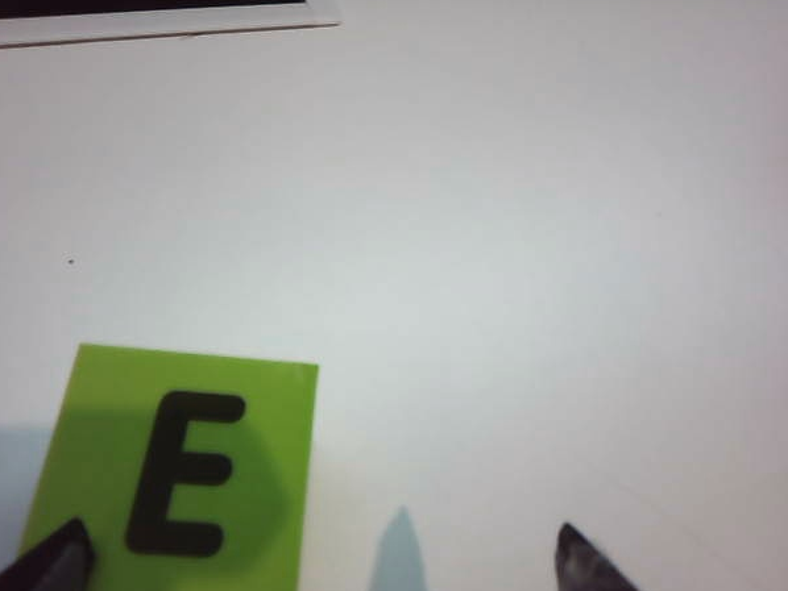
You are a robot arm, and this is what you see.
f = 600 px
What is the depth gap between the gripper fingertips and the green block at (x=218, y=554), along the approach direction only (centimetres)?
0.8 centimetres or so.
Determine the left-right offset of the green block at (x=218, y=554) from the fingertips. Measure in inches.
Probably 0.8 inches to the left.
